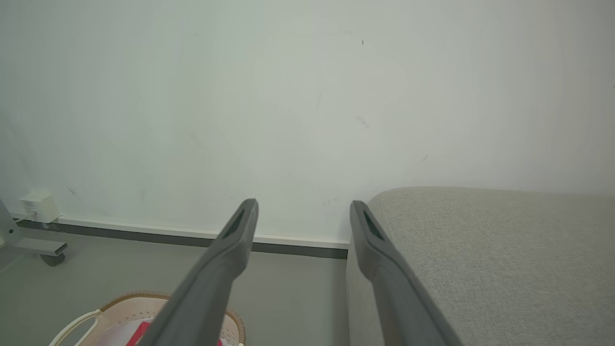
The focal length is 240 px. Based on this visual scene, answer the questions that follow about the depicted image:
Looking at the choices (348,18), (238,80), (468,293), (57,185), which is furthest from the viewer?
(57,185)

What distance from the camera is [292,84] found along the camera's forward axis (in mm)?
524

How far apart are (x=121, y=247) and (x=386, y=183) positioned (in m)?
0.88

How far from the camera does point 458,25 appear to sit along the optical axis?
43.5cm

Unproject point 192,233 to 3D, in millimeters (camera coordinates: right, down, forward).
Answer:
(-369, 136, 762)

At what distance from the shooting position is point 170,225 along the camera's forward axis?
767 mm

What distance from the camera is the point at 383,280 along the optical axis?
0.07m

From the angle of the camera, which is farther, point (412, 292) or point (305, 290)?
point (305, 290)

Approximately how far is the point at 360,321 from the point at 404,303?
0.33 metres

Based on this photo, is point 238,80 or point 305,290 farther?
point 305,290

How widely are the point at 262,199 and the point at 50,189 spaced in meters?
0.74

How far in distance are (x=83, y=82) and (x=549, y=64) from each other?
3.526ft

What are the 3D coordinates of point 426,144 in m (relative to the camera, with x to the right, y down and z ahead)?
(0.290, -0.114, 0.553)

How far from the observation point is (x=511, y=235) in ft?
0.98

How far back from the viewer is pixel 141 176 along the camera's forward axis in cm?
68.6

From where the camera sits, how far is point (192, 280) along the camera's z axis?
0.07 metres

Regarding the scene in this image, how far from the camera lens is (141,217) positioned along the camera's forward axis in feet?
2.51

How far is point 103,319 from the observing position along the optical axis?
42.5 cm

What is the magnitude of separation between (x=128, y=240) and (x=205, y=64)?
2.207 feet

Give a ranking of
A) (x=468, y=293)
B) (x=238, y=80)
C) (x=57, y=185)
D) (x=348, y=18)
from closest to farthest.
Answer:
(x=468, y=293) < (x=348, y=18) < (x=238, y=80) < (x=57, y=185)

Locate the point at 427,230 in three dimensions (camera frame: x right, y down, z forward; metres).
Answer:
(0.178, 0.057, 0.336)

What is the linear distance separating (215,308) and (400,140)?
1.879 feet

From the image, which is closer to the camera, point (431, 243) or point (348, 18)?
point (431, 243)
